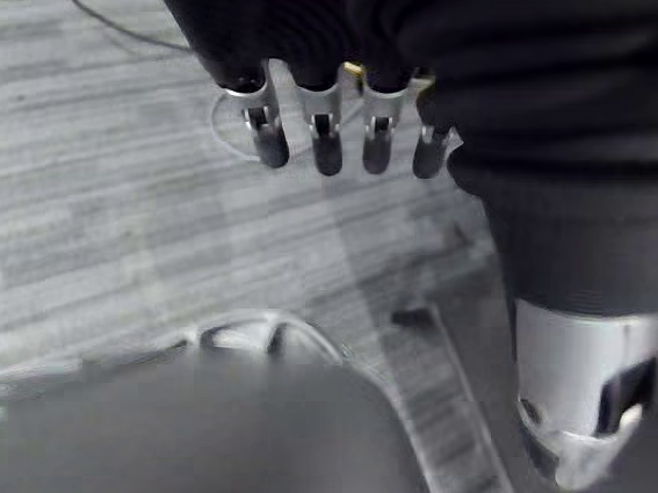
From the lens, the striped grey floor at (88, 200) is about 598 millimetres away.
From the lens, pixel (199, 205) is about 635 millimetres away.
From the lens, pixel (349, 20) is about 66 millimetres away.
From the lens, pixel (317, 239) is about 668 millimetres away.
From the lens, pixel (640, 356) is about 70 millimetres away.
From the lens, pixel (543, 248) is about 66 millimetres away.
